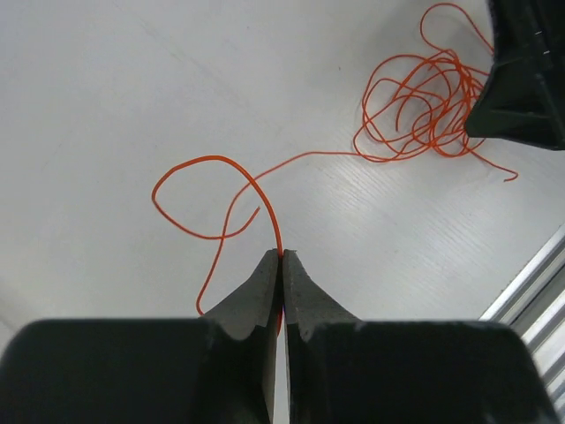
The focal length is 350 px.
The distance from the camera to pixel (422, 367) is 0.03 metres.
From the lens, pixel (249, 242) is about 0.35 metres away.
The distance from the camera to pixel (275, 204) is 0.35 metres.
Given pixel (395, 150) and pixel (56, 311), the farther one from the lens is pixel (56, 311).
